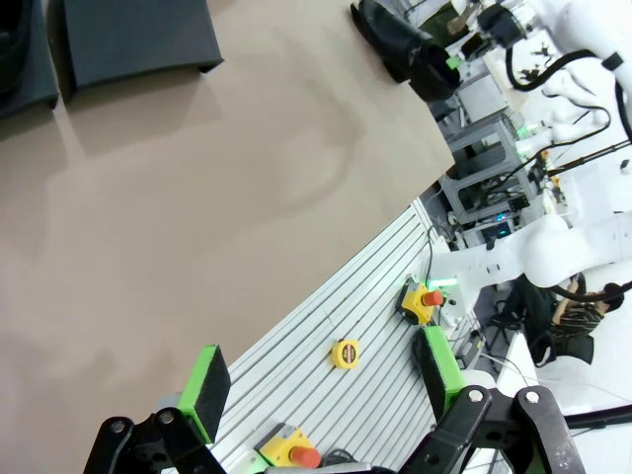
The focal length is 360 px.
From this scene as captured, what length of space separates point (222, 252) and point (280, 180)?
0.159 metres

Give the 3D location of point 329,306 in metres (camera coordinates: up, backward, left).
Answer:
(-0.131, -0.730, -0.022)

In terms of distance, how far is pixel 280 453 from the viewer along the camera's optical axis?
509 millimetres

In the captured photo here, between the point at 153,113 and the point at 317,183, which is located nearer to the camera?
the point at 153,113

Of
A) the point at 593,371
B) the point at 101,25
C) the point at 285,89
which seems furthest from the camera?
the point at 593,371

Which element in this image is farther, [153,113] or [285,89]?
[285,89]

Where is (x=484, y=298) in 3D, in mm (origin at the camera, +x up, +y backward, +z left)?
(-467, -2764, -1383)

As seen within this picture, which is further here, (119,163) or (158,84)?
(158,84)

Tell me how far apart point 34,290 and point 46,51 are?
259 mm

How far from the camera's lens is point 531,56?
9.288ft

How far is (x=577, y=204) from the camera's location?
9.362 feet

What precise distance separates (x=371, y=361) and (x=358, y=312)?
0.385 feet

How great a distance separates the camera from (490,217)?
265.5 centimetres

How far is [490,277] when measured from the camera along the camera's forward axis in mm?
852

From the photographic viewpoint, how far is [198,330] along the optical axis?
0.404 metres

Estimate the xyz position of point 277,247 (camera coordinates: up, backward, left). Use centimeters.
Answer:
(-0.7, -51.2, 5.8)

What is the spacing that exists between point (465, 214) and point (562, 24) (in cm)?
229.6

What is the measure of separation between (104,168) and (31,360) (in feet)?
0.772

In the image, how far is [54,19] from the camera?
0.328 metres

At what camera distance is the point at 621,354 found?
203.3 cm

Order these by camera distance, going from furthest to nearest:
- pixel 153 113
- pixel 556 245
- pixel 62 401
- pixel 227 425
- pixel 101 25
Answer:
1. pixel 556 245
2. pixel 227 425
3. pixel 153 113
4. pixel 101 25
5. pixel 62 401

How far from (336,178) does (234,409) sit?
1.425 feet

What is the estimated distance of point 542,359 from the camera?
7.817 ft
